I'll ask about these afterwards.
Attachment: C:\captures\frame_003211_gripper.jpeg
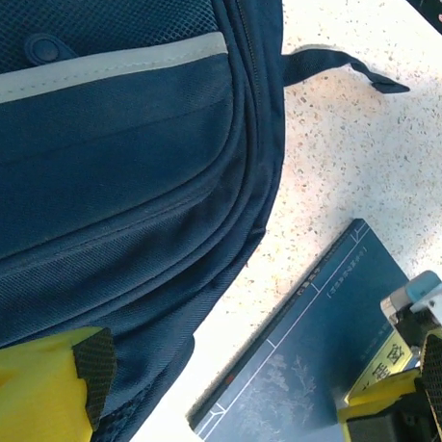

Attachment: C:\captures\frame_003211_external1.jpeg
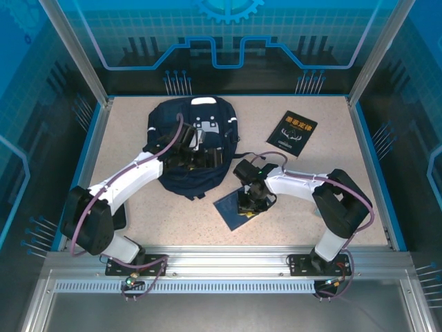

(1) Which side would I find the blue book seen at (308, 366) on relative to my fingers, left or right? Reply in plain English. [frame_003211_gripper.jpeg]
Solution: For the blue book seen at (308, 366), it's right.
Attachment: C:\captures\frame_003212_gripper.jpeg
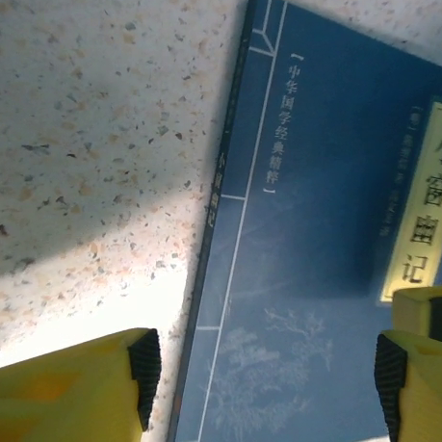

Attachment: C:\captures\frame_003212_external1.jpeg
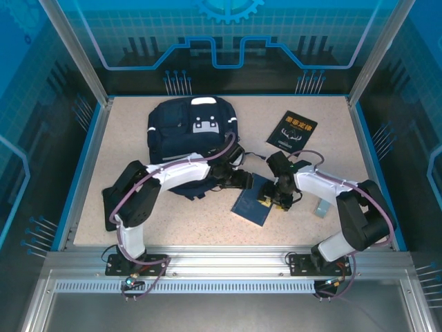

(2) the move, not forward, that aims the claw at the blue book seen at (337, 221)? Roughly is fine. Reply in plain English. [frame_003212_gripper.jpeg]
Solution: Correction is 1 inch right and 0 inches up.
